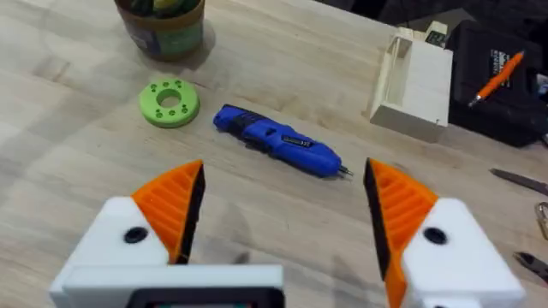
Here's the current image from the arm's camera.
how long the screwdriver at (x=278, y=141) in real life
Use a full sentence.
The estimated length of the screwdriver at (x=278, y=141) is 225 millimetres.
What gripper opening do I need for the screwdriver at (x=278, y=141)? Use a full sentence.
The breadth of the screwdriver at (x=278, y=141) is about 52 millimetres.
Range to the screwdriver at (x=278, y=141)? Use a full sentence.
Relative to the camera, the screwdriver at (x=278, y=141) sits at a depth of 460 millimetres.
